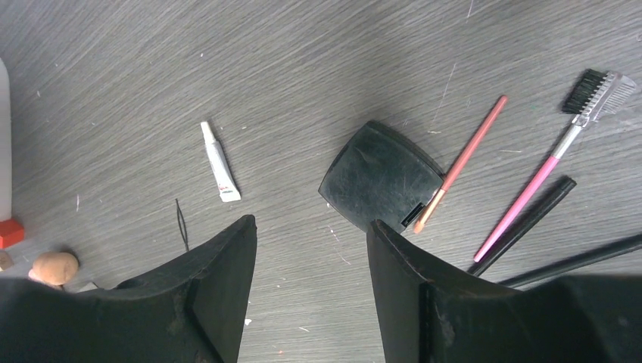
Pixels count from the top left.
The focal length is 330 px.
### Does nudging the red pencil @ [491, 117] toward the left edge of the picture mean closing in on the white tube @ [228, 190] sideways?
Yes.

### If the black compact @ [381, 181] and the white tube @ [228, 190] are sorted by x with reverse=False, which ends up last, the black compact @ [381, 181] or the white tube @ [228, 190]?
The black compact.

### If a horizontal line sweeps up the photo from its bottom edge, which would it touch first, the white tube @ [228, 190] or the red pencil @ [491, 117]?
The white tube.

### Should the photographer's focus distance for the red pencil @ [491, 117] be set farther or nearer compared with that for the white tube @ [228, 190]?
Nearer.

### To shift a zoomed-in viewing window from the black compact @ [381, 181] over to the red pencil @ [491, 117], would the window move right or left?
Right.

### Sorting items by how far they are from the camera, farthest first, does the white tube @ [228, 190] come after the red pencil @ [491, 117]?
No.

